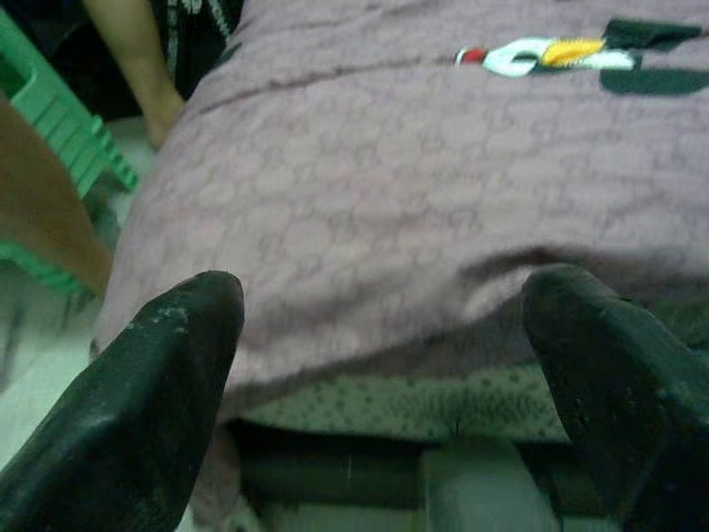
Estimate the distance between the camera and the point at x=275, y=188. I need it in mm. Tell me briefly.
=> 236 mm or so.
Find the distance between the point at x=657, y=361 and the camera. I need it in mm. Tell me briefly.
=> It's 61 mm away.
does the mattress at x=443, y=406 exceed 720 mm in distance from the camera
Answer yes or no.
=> no
